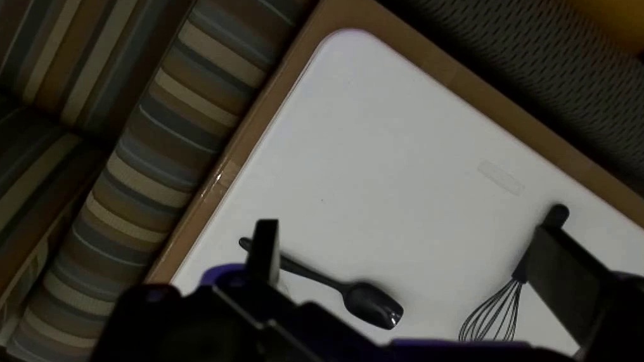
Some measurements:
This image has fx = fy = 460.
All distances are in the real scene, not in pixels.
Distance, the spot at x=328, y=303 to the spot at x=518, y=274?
11.1in
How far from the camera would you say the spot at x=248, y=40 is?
23.5in
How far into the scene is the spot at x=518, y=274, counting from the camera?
26.7in
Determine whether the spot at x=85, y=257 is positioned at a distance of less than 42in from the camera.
Yes
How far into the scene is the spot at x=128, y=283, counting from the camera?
27.0in
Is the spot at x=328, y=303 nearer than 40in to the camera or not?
Yes
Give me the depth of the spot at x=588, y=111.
26.6in
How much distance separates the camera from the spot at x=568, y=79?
25.9in
